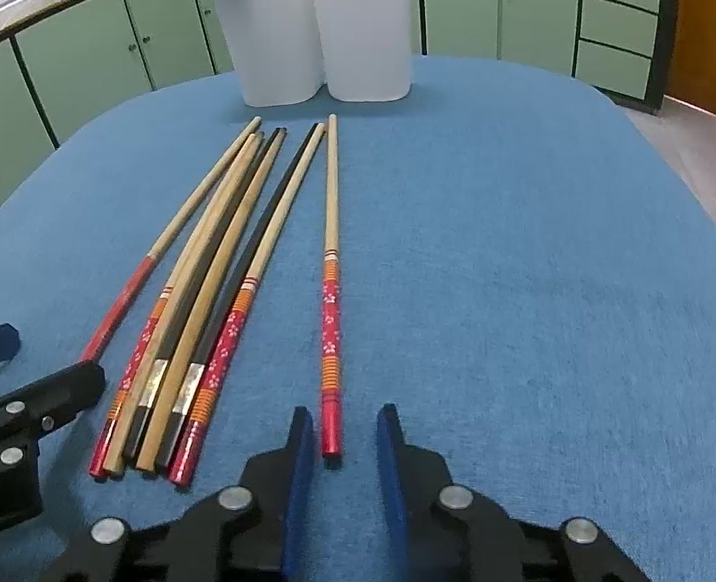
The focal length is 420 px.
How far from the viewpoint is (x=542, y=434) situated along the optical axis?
0.388 feet

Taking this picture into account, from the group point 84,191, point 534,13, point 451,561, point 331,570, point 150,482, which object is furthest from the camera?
point 534,13

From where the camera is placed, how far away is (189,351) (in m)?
0.15

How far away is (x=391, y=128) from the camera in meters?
0.27

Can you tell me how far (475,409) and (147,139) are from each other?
13.55 inches

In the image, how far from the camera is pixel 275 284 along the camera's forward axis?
17.5 centimetres

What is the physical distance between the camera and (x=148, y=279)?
18.8cm

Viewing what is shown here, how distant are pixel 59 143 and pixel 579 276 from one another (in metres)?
1.56

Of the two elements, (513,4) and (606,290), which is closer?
(606,290)

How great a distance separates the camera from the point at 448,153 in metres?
0.24

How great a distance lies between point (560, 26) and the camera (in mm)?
1402

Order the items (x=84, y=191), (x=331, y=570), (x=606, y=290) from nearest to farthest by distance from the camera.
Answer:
1. (x=331, y=570)
2. (x=606, y=290)
3. (x=84, y=191)

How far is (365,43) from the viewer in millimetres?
264

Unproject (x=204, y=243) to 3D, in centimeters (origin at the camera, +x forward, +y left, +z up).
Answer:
(19.5, 7.6, 2.4)

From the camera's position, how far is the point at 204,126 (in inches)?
12.37

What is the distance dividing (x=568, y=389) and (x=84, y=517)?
177 millimetres

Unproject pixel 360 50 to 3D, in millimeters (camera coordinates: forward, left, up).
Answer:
(268, -3, 177)

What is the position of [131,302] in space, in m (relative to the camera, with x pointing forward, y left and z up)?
(0.178, 0.108, -0.004)

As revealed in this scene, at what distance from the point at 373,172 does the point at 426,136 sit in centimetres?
5.7

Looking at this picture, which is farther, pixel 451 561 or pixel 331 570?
pixel 331 570

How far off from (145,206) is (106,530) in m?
0.22

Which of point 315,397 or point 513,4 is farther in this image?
point 513,4

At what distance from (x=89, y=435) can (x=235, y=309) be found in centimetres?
8.0
